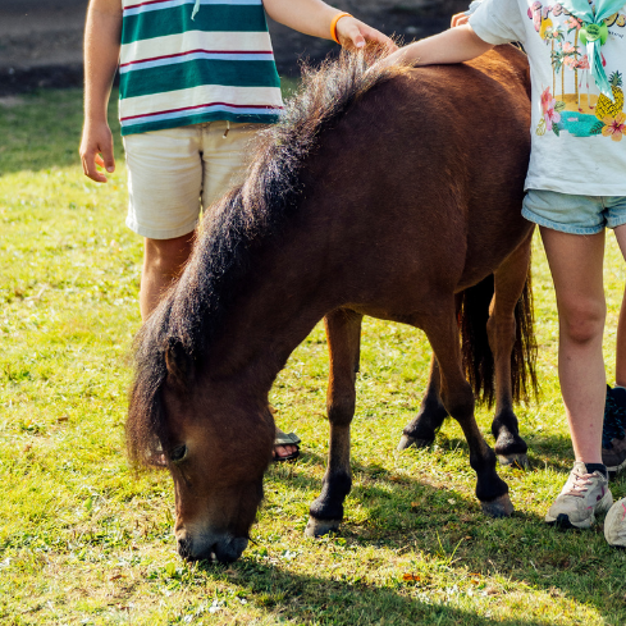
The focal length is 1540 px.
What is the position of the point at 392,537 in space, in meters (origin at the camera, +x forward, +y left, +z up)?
(3.98, -0.20, -0.57)

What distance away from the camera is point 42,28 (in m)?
11.5

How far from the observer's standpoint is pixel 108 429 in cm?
465

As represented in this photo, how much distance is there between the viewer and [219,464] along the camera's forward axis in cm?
356

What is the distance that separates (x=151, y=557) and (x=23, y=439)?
2.80 feet

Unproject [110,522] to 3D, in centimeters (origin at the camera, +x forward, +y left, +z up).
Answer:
(409, 52, -54)

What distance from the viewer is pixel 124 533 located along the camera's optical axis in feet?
13.2

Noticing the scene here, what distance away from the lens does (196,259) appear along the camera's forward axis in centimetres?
356

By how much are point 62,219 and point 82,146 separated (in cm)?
275

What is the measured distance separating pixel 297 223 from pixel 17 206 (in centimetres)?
366

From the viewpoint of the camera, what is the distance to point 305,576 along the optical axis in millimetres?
3783

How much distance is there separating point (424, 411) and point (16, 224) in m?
2.79

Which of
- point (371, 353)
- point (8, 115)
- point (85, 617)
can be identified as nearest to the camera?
point (85, 617)

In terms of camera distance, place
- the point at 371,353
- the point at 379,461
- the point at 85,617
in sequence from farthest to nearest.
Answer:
the point at 371,353 → the point at 379,461 → the point at 85,617

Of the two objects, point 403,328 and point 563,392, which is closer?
point 563,392

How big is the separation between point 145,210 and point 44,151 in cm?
406

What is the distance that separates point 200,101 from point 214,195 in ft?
0.89

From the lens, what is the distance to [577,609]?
11.6 feet

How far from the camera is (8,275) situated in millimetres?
6043

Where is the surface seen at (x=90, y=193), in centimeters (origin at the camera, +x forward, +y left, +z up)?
(720, 102, 55)

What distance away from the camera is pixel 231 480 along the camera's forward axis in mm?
3603

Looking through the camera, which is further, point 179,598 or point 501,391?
point 501,391
